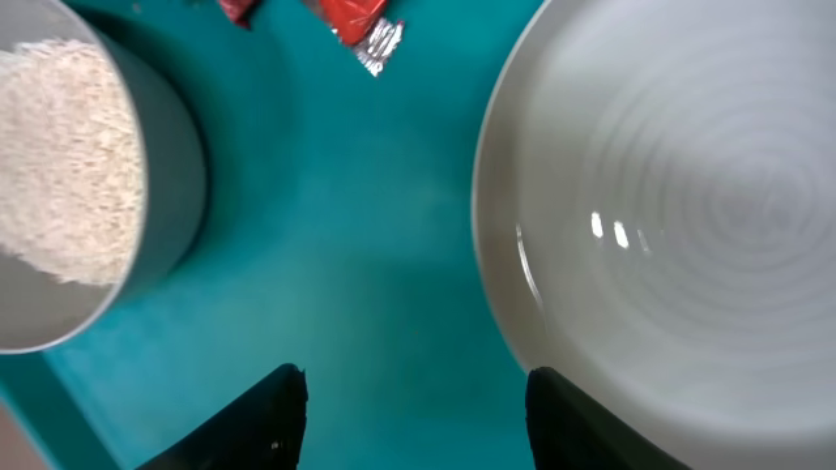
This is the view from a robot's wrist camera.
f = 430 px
The gripper is lined up with the white plate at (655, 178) once it moves 0.082 meters right and 0.028 meters up.
Measured along the approach axis, the fingertips are short of the white plate by 0.068 meters.
